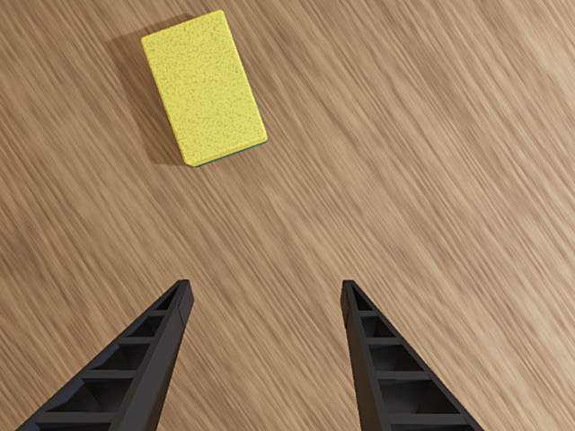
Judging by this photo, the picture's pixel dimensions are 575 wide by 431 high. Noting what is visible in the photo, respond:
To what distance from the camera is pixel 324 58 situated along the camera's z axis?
0.892 feet

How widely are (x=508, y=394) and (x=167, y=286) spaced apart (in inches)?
12.93

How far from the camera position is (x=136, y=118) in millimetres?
273

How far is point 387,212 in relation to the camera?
10.85 inches

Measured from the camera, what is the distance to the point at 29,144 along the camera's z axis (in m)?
0.274

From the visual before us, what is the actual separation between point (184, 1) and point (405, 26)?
0.649 feet

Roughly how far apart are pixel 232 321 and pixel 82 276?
14.2 cm

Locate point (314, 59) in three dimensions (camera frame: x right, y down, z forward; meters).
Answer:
(0.024, -0.139, 0.272)

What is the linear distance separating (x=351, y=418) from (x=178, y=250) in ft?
0.730

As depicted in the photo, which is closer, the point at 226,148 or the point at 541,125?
the point at 226,148

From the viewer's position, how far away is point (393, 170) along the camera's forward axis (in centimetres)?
27.5

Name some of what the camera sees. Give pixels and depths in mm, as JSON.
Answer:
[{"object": "sponge", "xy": [204, 89], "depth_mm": 249}]

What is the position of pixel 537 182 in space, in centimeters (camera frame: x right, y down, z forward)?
(22.6, -3.0, 27.5)

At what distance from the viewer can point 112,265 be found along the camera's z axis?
0.908 ft

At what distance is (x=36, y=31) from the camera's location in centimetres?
27.1

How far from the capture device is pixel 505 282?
0.910 feet
